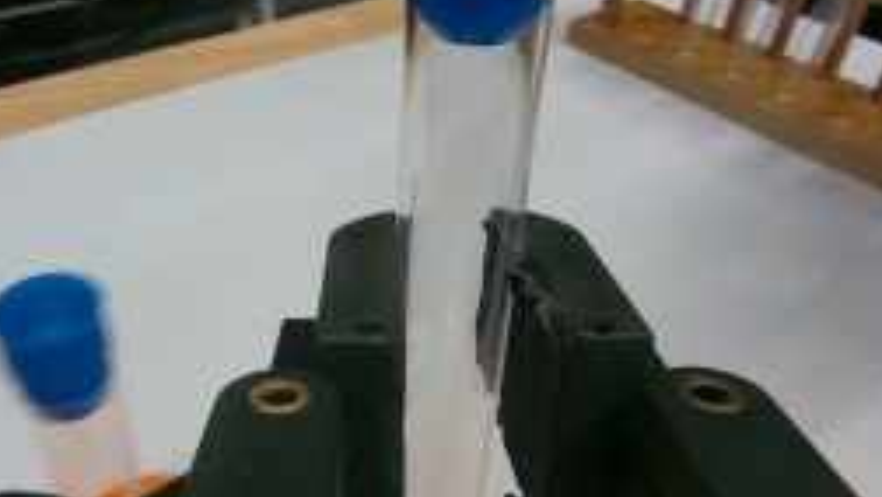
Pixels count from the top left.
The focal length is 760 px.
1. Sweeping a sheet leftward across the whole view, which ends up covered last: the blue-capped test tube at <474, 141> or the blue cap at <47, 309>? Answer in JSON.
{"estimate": "the blue cap"}
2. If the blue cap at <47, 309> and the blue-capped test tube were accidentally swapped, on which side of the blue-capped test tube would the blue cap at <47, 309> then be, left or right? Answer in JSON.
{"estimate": "right"}
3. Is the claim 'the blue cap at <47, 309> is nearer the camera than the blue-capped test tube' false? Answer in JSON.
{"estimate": "yes"}
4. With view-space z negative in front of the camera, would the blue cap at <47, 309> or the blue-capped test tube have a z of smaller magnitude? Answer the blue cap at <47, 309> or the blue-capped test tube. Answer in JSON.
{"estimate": "the blue-capped test tube"}
